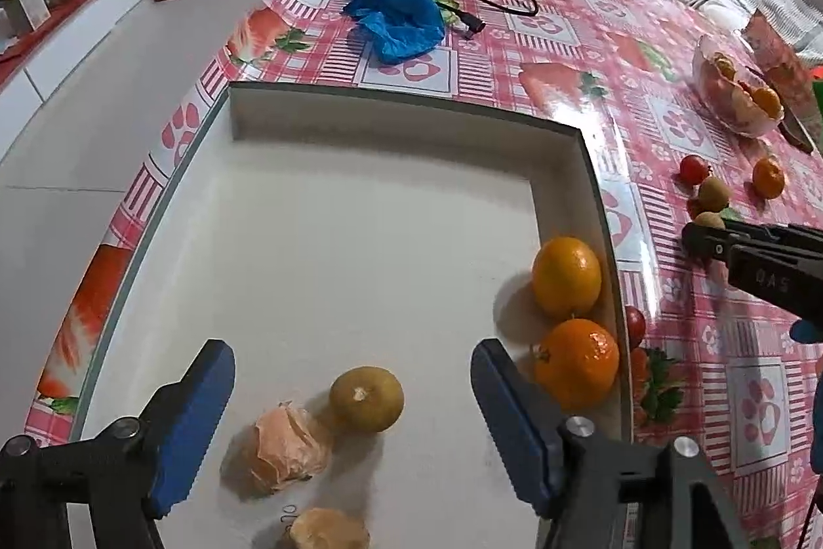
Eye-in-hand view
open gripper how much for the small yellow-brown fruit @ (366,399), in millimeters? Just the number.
28
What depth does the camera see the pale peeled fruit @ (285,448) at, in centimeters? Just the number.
12.2
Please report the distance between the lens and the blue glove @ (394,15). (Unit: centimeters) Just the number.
30.8
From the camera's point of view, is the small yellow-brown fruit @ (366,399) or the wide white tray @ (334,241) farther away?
wide white tray
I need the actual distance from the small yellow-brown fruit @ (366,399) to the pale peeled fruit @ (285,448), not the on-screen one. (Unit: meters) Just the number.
0.033
